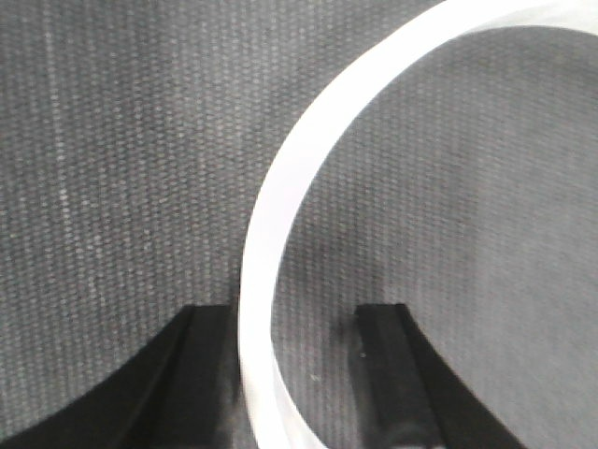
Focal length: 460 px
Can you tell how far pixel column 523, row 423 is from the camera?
13.5 cm
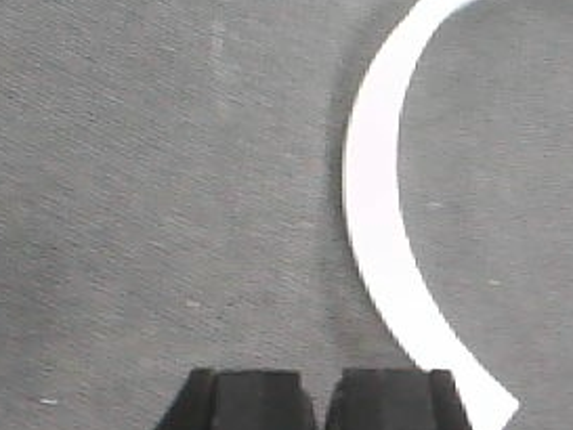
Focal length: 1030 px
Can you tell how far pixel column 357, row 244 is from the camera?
28.5 cm
